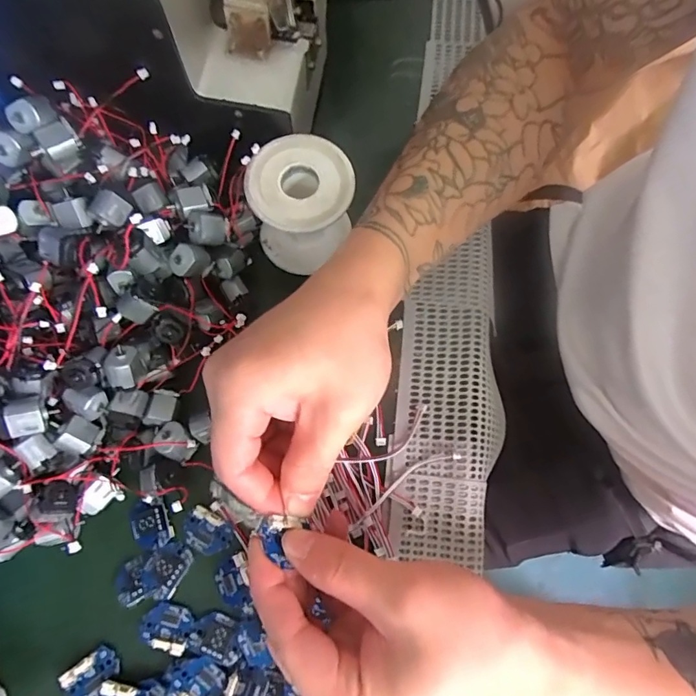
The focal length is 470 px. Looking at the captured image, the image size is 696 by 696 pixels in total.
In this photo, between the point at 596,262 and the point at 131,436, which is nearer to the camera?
the point at 131,436

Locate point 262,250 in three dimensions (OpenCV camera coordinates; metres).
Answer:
(-0.061, -0.069, 0.333)

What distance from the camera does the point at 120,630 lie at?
0.269 metres

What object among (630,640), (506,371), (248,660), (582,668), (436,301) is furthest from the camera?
(506,371)

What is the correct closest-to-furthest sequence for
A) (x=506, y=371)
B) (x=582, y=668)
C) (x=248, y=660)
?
(x=582, y=668) < (x=248, y=660) < (x=506, y=371)

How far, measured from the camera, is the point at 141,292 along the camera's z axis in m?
0.262

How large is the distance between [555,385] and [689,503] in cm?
11.8

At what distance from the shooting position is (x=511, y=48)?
0.905ft

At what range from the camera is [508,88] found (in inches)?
10.62

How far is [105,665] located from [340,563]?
0.168 metres

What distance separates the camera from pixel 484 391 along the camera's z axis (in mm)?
309

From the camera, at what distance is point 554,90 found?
0.279 m

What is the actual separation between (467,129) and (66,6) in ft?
0.708

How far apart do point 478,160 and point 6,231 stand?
26.6cm

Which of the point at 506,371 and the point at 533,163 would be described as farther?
the point at 506,371

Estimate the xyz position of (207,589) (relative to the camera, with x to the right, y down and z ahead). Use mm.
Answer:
(-83, 142, 277)

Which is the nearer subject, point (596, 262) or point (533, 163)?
point (533, 163)

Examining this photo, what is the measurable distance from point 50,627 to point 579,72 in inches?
17.75

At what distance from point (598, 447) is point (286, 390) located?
0.287 m

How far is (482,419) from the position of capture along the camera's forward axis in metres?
0.306

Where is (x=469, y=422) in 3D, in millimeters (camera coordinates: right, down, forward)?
(78, 48, 302)

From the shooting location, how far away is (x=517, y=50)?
0.274 metres

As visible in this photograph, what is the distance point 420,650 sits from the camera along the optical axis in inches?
7.10
